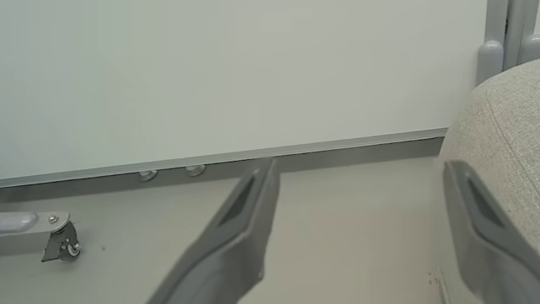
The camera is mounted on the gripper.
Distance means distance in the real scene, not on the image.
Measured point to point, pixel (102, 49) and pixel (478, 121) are 0.568 meters apart.
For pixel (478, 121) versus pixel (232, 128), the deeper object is pixel (232, 128).
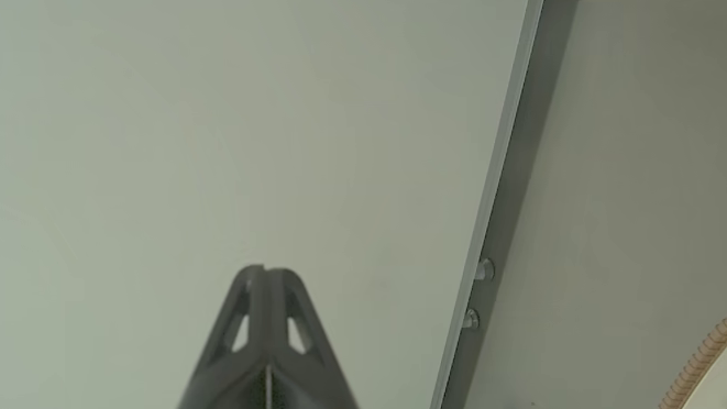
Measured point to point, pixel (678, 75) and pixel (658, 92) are 0.026 meters apart.
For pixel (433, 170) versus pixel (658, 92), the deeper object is pixel (433, 170).
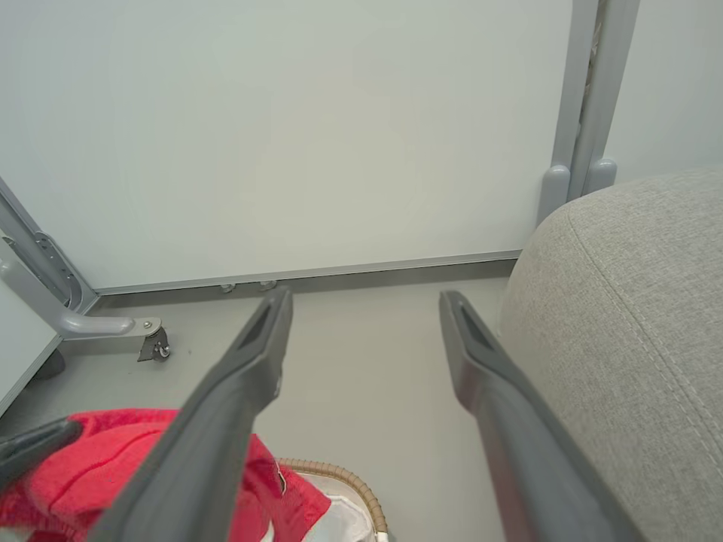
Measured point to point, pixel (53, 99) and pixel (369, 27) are 0.496 meters apart.
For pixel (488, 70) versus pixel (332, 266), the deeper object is pixel (332, 266).
